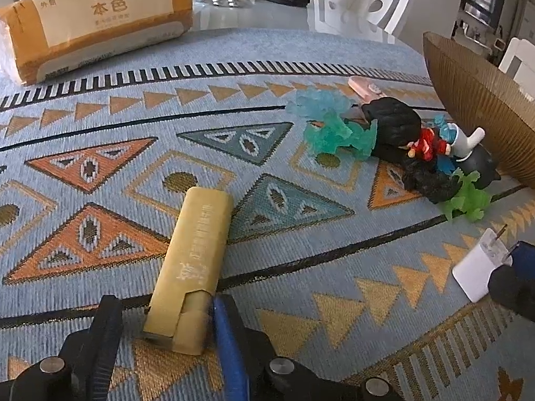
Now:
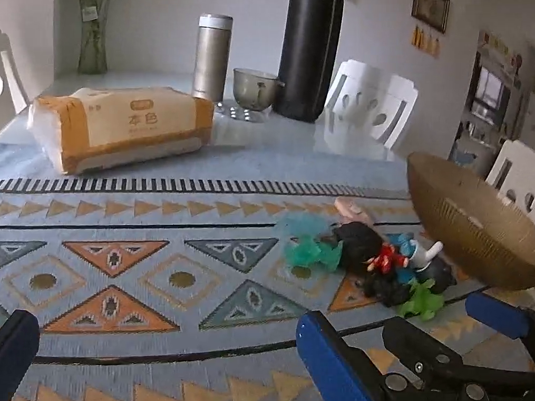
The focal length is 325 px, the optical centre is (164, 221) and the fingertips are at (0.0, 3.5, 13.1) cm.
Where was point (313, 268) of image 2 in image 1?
[342, 155]
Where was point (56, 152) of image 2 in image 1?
[10, 61]
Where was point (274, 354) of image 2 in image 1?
[313, 273]
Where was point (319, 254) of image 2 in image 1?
[350, 136]
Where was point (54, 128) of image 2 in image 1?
[3, 35]
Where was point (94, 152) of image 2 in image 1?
[56, 52]
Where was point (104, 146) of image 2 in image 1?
[66, 44]
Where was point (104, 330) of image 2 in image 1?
[84, 267]
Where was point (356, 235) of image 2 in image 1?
[392, 113]
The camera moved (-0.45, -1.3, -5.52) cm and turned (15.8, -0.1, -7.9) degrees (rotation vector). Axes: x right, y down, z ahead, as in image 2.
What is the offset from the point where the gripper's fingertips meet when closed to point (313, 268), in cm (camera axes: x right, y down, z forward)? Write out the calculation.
Match in image 1: (342, 155)
Lens distortion: too large to triangulate
Estimated depth ≈ 24.8 cm
Right of the camera ≈ 12.4 cm
Down from the camera ≈ 3.9 cm
Offset = (right, down, depth) - fingertips = (12.4, 3.9, 24.8) - (0.0, 3.5, 13.1) = (12.4, 0.4, 11.7) cm
Between the fingers? no
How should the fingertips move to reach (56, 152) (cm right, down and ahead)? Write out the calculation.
Match in image 1: (10, 61)
Lens distortion: too large to triangulate
Estimated depth ≈ 31.9 cm
Right of the camera ≈ -11.3 cm
Down from the camera ≈ -7.2 cm
Offset = (right, down, depth) - fingertips = (-11.3, -7.2, 31.9) - (0.0, 3.5, 13.1) = (-11.3, -10.7, 18.8) cm
Between the fingers? no
